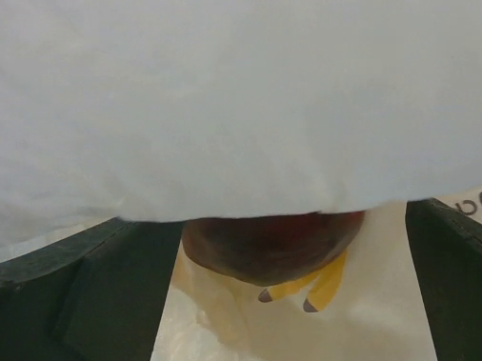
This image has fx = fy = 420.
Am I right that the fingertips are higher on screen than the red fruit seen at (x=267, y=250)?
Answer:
yes
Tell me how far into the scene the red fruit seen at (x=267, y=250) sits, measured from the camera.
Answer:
139 millimeters
